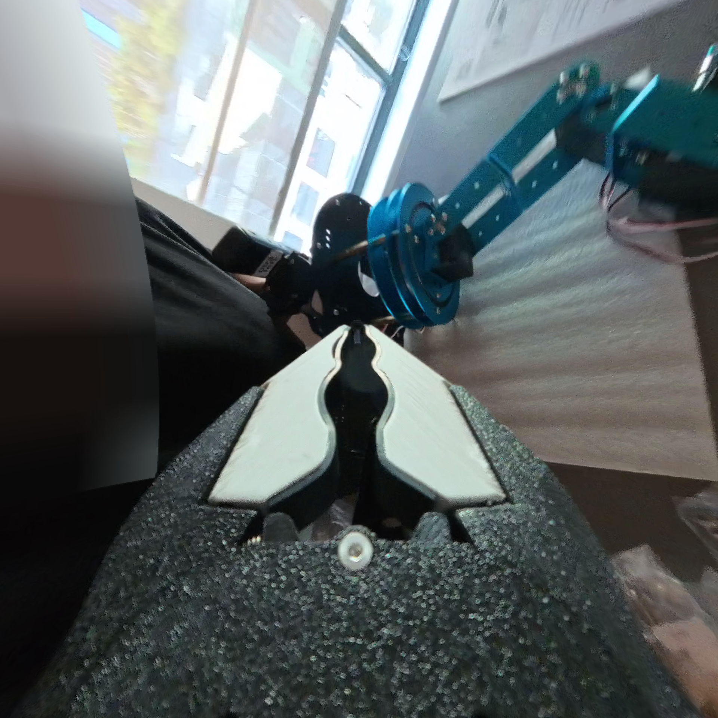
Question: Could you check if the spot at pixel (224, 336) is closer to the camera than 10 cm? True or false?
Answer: False

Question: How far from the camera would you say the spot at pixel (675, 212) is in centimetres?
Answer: 18.9 cm

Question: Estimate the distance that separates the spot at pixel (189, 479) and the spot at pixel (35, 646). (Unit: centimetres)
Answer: 22.5 cm

